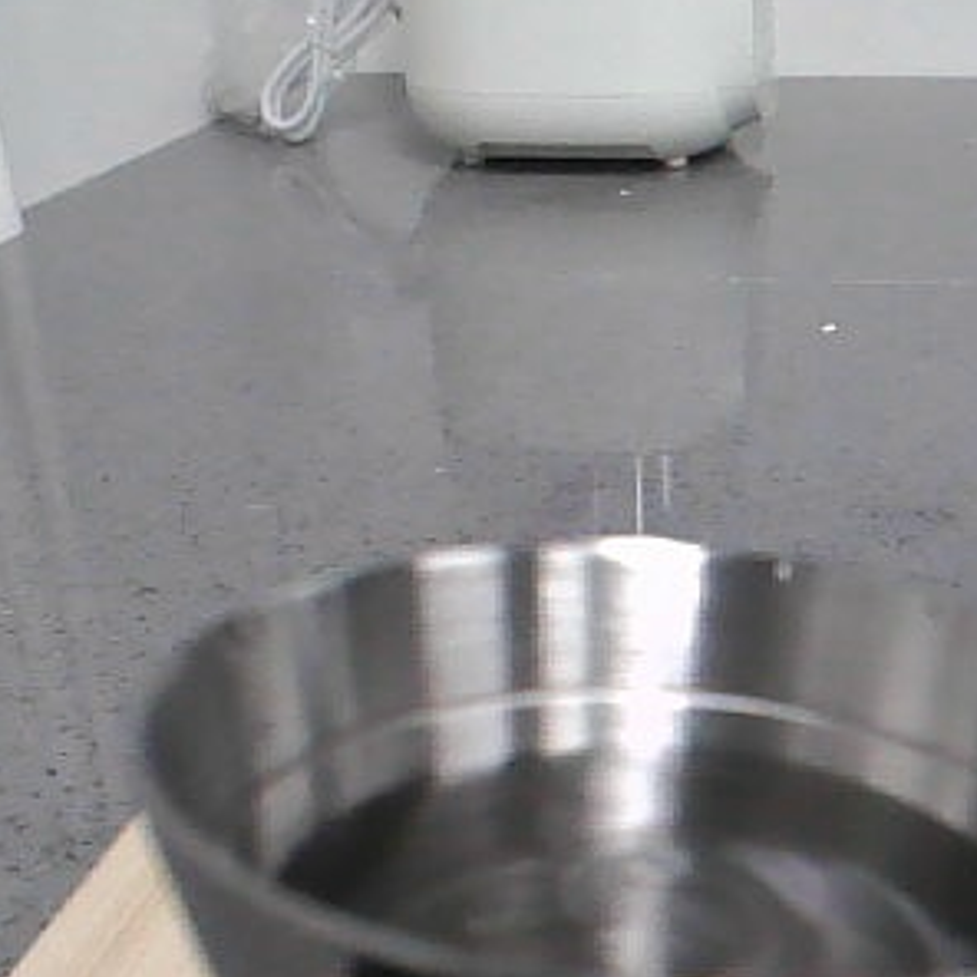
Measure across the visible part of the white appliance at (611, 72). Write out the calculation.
True span ≈ 20.1 cm
Edges: (407, 72), (770, 72)
Span in the image = 770 - 407 = 363 px
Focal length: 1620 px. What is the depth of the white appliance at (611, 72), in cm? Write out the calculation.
Distance from the camera = focal length * true span / span in the image = 1620 * 20.1 / 363 = 89.7 cm
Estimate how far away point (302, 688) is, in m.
0.110
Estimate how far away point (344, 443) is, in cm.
53.8
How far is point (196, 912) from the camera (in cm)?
8.0
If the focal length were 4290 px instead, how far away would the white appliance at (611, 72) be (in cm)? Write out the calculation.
Distance from the camera = focal length * true span / span in the image = 4290 * 20.1 / 363 = 237.5 cm
